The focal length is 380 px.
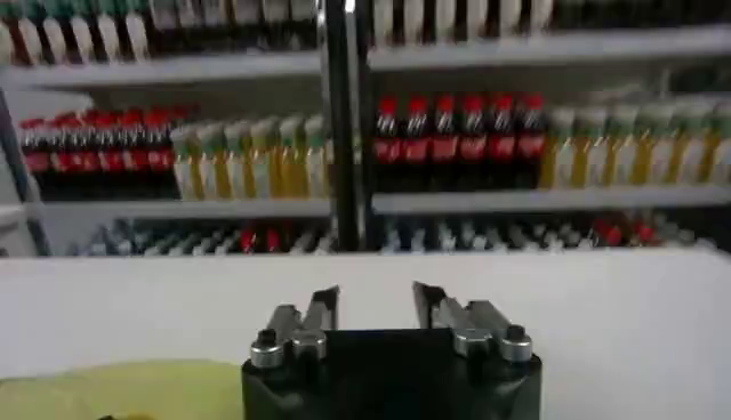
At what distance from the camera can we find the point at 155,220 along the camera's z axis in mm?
1271

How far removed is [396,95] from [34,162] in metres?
1.051

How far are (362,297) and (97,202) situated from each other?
0.998m

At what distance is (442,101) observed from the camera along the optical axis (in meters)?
0.961

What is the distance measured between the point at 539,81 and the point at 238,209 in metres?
0.988

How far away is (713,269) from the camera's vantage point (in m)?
0.407

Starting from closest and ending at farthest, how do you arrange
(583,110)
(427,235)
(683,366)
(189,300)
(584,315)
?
(683,366), (584,315), (189,300), (583,110), (427,235)

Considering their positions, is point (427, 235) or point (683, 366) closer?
point (683, 366)

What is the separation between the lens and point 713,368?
26.8 cm

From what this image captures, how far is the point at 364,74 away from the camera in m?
0.897

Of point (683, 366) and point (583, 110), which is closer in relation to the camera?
point (683, 366)

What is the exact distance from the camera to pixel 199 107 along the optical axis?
1.242 meters

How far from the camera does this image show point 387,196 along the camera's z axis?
96.8 centimetres

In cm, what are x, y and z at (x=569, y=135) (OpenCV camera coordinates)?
(48.7, -20.1, 91.8)

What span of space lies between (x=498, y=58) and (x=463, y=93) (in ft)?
0.973

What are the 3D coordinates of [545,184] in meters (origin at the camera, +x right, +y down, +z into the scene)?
(0.450, -0.085, 0.967)

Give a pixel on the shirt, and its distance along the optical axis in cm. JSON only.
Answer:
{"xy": [126, 388], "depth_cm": 25.8}

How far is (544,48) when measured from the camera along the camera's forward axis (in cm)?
86.6
